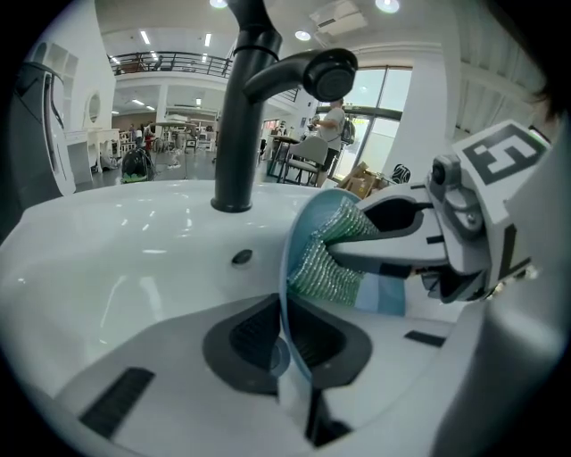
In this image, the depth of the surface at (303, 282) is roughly eleven centimetres.
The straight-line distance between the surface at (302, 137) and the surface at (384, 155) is three hundred two centimetres.
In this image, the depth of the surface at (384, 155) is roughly two hundred eighty-nine centimetres.
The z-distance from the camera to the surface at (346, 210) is twelve centimetres.
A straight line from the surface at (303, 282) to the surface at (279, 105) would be six hundred sixty-eight centimetres long.
